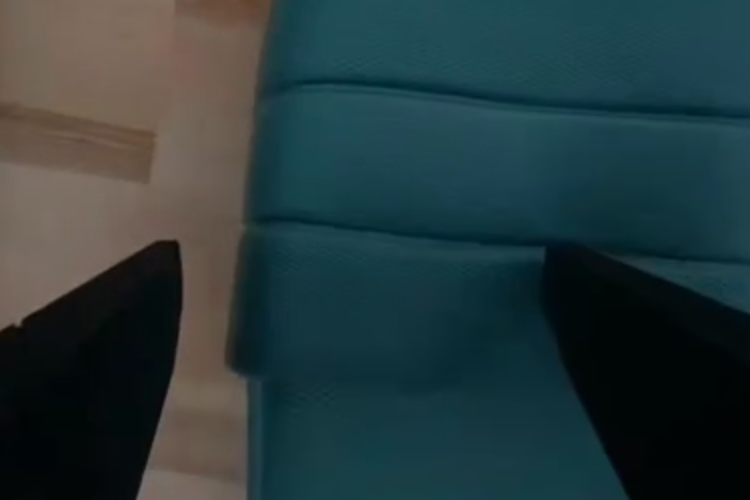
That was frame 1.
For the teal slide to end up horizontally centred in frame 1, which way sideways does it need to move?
left
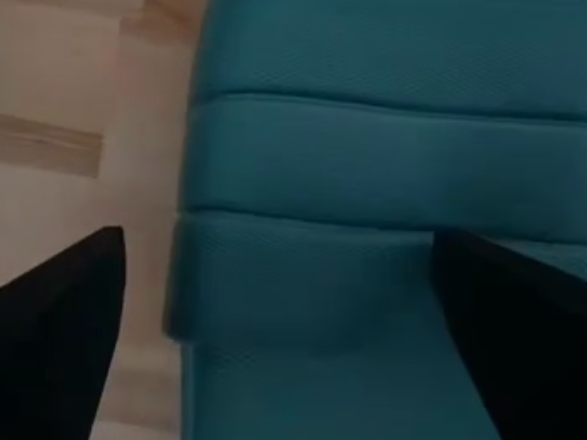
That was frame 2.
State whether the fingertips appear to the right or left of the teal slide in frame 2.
left
